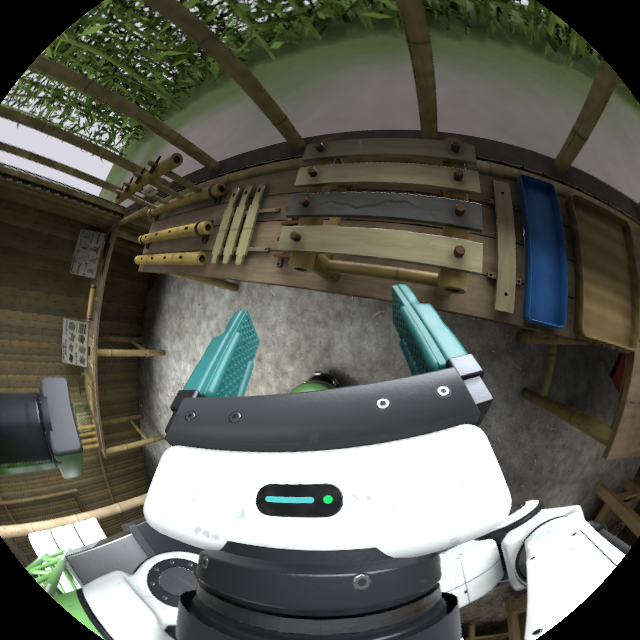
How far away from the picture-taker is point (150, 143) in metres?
3.45

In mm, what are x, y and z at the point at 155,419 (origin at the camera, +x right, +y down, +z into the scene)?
(-1858, 1124, 2000)

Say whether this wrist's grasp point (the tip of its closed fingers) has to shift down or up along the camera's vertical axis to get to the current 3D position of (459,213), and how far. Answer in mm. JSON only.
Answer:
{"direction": "up", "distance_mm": 141}

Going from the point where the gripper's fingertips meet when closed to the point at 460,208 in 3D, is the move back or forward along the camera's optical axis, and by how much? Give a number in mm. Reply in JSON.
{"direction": "forward", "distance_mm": 93}

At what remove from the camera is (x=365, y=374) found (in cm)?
120.5

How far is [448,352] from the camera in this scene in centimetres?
8.1

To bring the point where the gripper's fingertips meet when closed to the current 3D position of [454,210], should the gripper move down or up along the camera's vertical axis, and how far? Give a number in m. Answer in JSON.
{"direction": "up", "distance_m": 0.149}

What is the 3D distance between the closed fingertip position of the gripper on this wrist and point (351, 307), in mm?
1127

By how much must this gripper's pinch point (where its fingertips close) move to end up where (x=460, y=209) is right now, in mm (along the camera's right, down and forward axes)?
(186, -144, 93)

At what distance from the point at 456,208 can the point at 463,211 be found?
0.034 feet

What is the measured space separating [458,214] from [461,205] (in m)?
0.01

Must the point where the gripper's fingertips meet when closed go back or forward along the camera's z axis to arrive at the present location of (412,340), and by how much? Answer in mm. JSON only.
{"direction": "back", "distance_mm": 43}

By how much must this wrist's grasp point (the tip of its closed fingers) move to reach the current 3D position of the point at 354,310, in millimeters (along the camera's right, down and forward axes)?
(187, -49, 1104)

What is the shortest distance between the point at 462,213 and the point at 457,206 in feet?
0.04

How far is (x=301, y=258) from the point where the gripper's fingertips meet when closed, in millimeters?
229

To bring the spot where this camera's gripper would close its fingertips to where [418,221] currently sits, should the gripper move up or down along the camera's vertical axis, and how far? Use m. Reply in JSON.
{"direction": "up", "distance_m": 0.135}

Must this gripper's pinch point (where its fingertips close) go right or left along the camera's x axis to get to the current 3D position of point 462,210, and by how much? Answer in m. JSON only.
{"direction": "right", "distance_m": 0.189}

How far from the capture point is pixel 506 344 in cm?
92.4

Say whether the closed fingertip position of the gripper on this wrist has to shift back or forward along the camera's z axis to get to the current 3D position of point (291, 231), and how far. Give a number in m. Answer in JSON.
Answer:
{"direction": "forward", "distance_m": 0.205}

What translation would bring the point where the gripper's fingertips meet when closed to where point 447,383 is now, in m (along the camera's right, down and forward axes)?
(0.036, 0.021, -0.095)
